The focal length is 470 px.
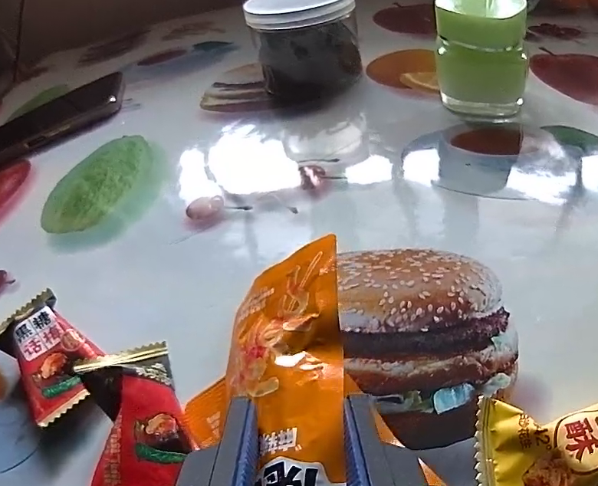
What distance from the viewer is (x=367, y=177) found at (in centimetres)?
22.1

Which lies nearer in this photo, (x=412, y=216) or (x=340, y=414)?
(x=340, y=414)

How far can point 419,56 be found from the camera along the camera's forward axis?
0.308 m

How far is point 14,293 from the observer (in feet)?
0.702

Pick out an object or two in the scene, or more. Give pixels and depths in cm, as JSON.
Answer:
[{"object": "table", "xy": [564, 195], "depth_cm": 19.0}, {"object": "orange pouch", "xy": [288, 372], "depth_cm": 12.1}]

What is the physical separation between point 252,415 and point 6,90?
56.5 cm

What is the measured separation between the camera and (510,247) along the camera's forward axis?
17.6cm

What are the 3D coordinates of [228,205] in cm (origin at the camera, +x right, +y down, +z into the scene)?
(-3.4, -1.8, 22.5)

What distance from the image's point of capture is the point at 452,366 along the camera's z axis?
0.146 m

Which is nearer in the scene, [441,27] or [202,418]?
[202,418]

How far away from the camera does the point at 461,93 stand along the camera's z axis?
238 millimetres

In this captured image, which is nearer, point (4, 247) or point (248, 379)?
point (248, 379)

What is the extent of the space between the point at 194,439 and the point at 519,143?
0.204 meters

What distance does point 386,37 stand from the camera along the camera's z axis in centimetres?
33.9

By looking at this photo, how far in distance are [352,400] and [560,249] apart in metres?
0.116

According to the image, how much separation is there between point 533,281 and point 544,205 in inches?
1.79

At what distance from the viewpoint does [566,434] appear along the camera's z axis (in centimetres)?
10.3

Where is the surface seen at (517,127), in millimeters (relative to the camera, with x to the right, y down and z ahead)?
(118, -64, 231)
